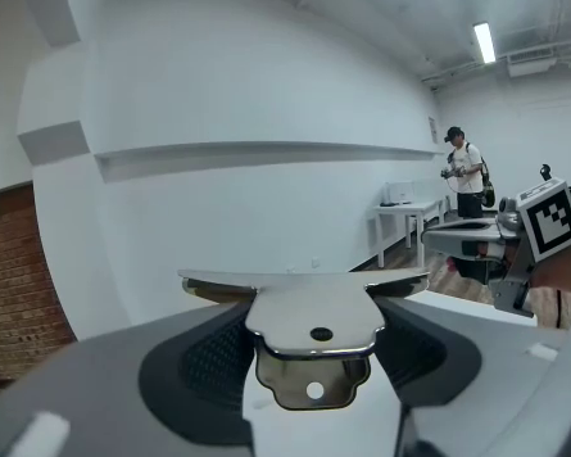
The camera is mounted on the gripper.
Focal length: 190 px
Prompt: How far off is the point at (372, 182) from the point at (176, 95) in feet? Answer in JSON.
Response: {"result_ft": 6.7}

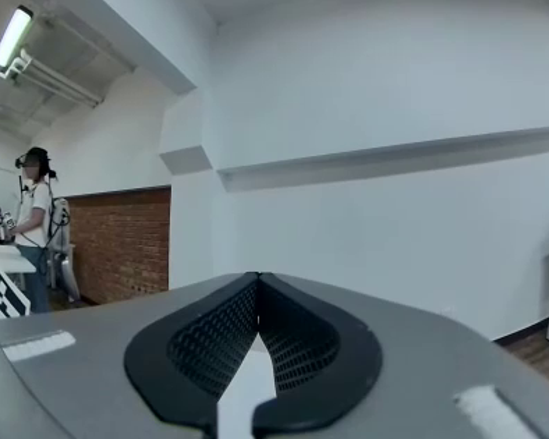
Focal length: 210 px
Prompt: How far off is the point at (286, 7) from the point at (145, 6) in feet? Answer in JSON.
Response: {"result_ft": 4.0}

